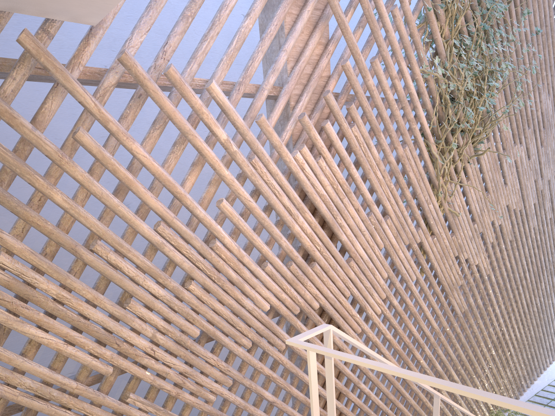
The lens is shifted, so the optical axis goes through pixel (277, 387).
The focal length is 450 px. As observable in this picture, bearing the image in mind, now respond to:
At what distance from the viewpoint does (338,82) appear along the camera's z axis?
353cm

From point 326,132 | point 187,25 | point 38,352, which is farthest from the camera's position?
point 38,352

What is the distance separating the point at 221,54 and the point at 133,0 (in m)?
0.60

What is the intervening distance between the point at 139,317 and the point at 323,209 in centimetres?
87

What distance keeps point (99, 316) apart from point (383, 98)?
1699mm

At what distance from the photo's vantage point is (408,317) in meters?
2.60

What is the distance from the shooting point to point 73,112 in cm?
244

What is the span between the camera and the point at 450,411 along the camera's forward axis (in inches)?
133

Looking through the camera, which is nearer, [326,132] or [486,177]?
[326,132]

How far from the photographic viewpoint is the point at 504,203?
121 inches

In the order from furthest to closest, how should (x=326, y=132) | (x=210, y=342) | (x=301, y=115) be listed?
(x=210, y=342) → (x=326, y=132) → (x=301, y=115)

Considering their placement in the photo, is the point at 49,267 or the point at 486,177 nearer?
the point at 49,267

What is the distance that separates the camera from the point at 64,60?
2.35 metres

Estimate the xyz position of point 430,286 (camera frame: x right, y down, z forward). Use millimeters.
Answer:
(926, -611, 2697)

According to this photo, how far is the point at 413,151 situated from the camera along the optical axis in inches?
83.4

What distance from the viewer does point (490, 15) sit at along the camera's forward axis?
2369 mm

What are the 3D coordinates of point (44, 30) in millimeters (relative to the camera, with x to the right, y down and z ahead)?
(-534, -817, 1021)

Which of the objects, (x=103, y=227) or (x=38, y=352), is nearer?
(x=103, y=227)

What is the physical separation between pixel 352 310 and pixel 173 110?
1.11m

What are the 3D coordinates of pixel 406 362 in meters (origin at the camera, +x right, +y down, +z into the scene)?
(0.74, -0.14, 2.56)

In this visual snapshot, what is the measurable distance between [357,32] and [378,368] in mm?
1704

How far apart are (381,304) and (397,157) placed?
70 cm

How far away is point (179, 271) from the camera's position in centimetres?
308
